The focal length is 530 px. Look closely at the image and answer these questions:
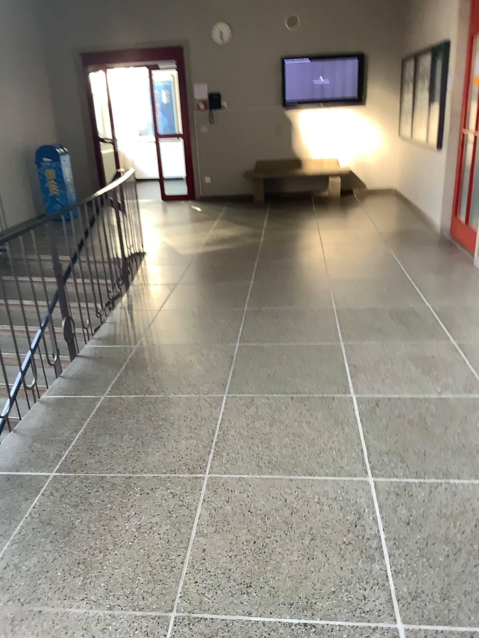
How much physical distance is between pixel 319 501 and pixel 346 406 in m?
0.74

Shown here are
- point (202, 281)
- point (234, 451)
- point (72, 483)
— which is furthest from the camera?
point (202, 281)

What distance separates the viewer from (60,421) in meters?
2.76

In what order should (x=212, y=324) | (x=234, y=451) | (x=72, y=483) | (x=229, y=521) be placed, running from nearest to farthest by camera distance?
(x=229, y=521), (x=72, y=483), (x=234, y=451), (x=212, y=324)

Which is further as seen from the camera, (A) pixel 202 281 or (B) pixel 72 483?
(A) pixel 202 281

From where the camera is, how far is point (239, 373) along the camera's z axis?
124 inches

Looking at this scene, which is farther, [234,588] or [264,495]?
[264,495]

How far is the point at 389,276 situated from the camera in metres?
4.67

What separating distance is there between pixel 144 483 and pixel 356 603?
1.00 m

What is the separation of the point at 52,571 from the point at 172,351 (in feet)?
5.81

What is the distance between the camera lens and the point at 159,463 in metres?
2.39

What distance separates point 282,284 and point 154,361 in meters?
1.66

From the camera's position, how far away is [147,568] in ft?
6.04

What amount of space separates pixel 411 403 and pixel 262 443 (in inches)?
32.3

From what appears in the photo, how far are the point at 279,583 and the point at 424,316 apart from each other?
2502mm

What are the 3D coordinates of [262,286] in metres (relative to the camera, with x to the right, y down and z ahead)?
(0.19, -0.26, 4.61)

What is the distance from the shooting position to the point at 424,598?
65.7 inches

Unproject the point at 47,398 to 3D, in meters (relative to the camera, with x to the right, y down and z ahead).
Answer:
(-1.08, 0.46, 2.97)

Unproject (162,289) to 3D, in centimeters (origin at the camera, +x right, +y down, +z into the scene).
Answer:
(-68, -25, 466)

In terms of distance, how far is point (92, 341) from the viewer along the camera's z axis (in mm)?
3660

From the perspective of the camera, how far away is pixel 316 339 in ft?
11.6

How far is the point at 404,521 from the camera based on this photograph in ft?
6.50

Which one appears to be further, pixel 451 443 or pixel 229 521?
pixel 451 443
